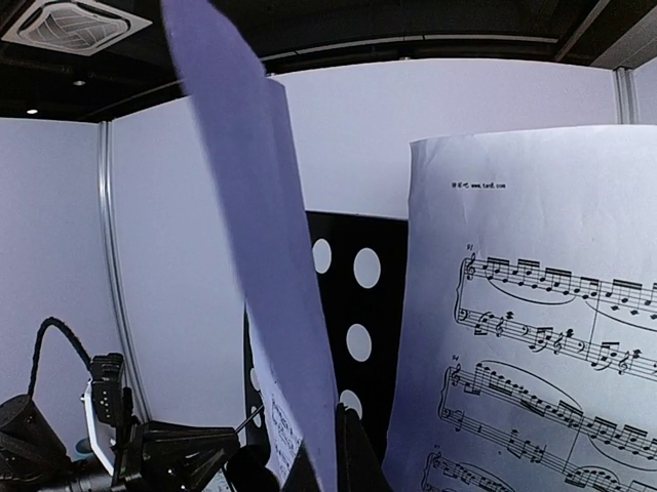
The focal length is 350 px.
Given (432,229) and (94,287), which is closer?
(432,229)

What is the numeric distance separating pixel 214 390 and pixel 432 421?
82.9cm

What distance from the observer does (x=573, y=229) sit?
0.309 feet

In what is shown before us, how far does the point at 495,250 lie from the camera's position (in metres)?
0.120

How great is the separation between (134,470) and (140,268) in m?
0.754

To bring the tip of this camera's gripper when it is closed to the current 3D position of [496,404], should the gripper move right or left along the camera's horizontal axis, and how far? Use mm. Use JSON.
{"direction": "right", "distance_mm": 63}

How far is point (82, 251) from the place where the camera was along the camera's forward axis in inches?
30.71

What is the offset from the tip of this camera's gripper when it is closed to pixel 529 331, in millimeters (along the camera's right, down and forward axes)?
(69, -21, 14)

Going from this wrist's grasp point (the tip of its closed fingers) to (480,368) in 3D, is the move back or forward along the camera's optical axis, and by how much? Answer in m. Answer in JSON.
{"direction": "forward", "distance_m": 0.031}

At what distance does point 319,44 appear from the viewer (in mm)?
3048

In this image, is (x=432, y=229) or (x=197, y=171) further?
(x=197, y=171)

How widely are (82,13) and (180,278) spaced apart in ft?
7.576

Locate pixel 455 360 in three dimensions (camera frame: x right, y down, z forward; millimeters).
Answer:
(52, 48, 134)

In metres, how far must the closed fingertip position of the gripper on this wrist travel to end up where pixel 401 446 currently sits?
0.088

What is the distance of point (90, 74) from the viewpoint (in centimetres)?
272.7

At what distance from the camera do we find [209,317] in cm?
78.3

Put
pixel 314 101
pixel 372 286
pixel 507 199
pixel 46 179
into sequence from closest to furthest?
pixel 507 199 < pixel 372 286 < pixel 314 101 < pixel 46 179

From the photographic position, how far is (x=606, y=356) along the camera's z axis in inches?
3.26

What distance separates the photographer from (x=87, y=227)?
794mm

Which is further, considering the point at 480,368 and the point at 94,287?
the point at 94,287

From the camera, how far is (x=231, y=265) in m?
0.734

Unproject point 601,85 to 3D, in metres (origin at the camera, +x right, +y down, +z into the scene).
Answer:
(0.462, -0.271, 0.431)

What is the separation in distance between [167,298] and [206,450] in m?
0.663

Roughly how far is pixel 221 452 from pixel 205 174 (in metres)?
0.596

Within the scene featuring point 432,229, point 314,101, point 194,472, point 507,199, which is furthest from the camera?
point 314,101

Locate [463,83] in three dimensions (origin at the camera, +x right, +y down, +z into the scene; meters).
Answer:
(0.221, -0.267, 0.513)
